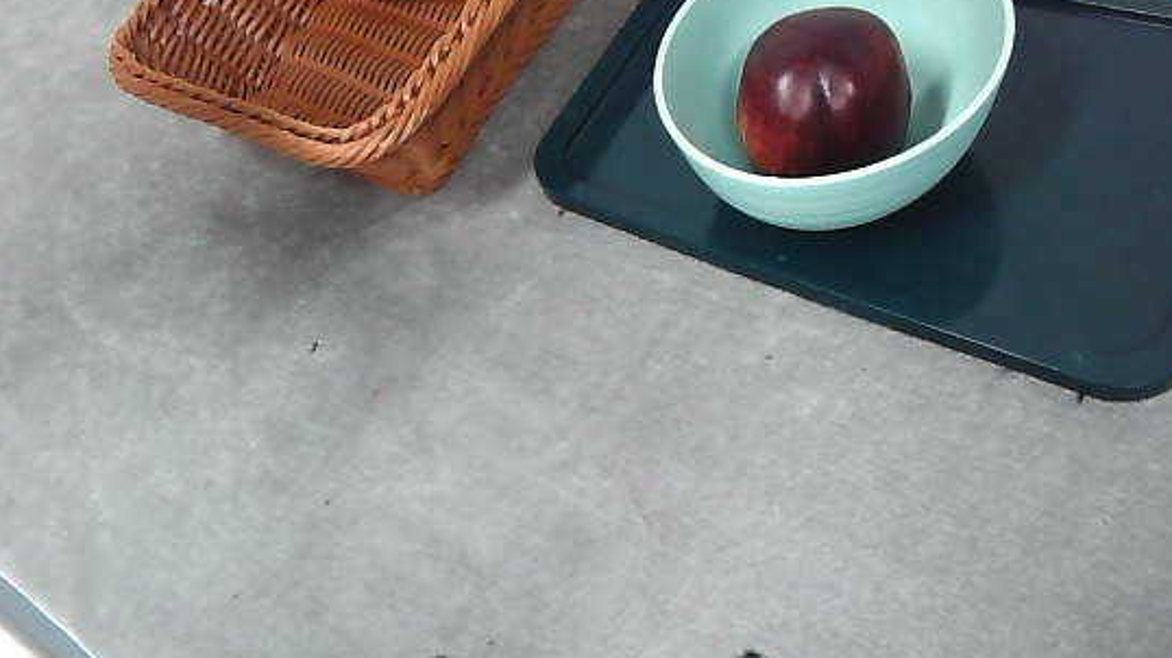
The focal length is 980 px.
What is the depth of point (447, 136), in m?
0.427
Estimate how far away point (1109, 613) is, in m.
0.290
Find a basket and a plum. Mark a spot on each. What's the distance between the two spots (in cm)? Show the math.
Basket: at (347, 53), depth ≈ 49.3 cm
Plum: at (824, 90), depth ≈ 33.0 cm
Difference across the image ≈ 21.4 cm
Depth difference = 49.3 − 33.0 = 16.3 cm
Distance = √(difference across the image² + depth difference²) = √(21.4² + 16.3²) = 26.9 cm
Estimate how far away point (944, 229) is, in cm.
35.8
